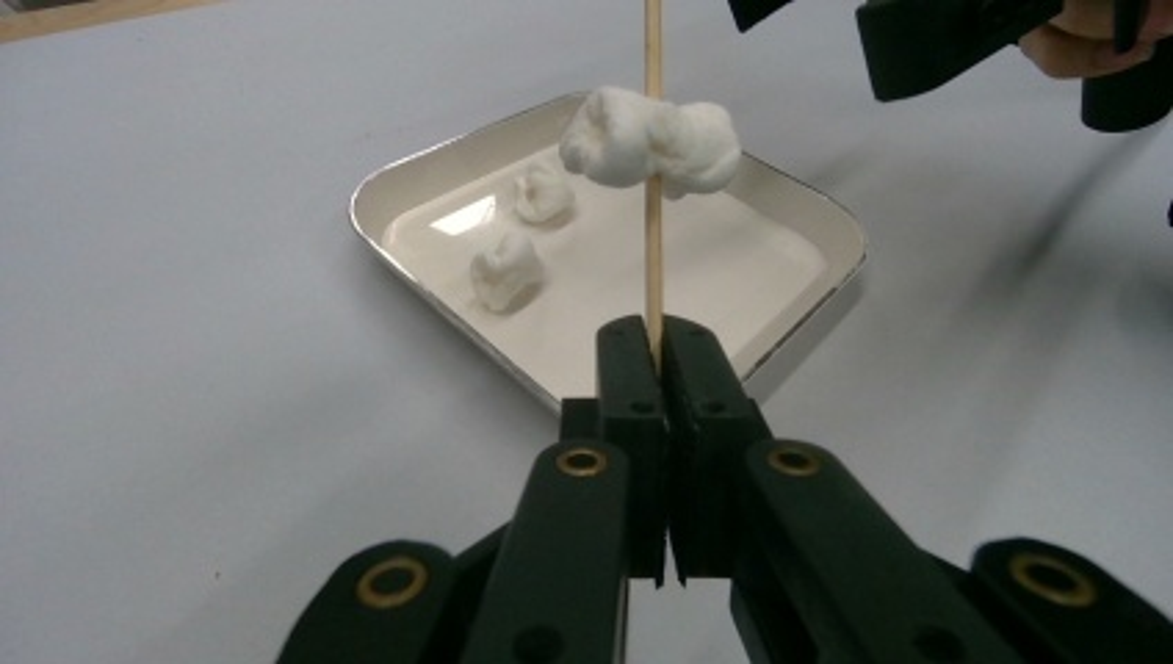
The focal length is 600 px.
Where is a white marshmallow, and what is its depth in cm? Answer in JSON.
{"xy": [507, 269], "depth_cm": 19.3}
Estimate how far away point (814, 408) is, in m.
0.19
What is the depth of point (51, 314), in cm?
18.6
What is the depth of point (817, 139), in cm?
31.2
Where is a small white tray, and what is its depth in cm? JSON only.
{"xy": [764, 242], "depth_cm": 24.4}
